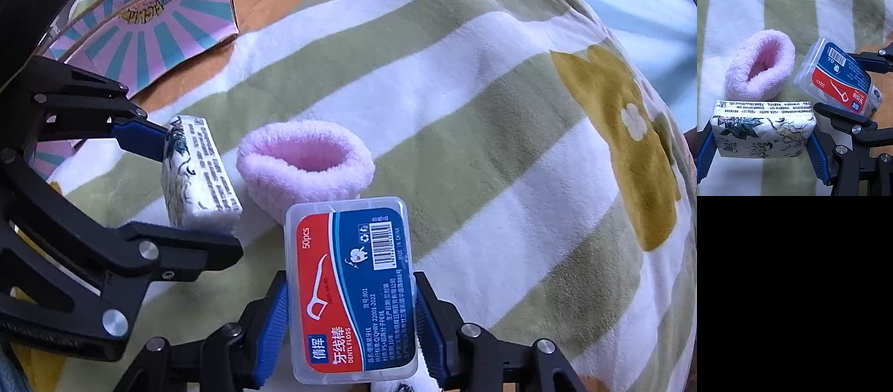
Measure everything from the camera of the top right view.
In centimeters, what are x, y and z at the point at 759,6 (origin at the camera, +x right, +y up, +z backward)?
(-3.9, 11.0, -16.8)

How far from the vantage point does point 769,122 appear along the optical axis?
8.7 centimetres

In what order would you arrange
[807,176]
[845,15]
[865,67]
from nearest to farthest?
[865,67], [807,176], [845,15]

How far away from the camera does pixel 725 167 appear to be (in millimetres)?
148

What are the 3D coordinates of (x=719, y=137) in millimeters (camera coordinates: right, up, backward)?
(-43, -24, -85)

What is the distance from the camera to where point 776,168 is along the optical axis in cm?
17.0

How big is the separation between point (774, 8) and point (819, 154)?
171 mm

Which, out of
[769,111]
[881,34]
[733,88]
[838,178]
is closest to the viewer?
[838,178]

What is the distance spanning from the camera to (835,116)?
5.22 inches

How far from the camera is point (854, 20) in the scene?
218mm

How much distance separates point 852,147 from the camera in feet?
0.378

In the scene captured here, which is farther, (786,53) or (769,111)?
(786,53)

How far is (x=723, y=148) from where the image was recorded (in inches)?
3.70

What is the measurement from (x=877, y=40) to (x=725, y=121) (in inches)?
10.34

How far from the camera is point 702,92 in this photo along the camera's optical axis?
14.5cm

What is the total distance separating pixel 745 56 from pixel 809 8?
126mm

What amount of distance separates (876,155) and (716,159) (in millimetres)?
226

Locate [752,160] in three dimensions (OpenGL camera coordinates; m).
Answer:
(-0.043, -0.068, -0.161)

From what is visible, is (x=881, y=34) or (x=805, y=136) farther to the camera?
(x=881, y=34)

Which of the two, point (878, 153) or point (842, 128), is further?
point (878, 153)

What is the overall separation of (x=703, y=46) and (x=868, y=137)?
0.587 feet

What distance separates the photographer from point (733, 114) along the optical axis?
0.084m

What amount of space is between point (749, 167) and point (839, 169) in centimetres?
11.8
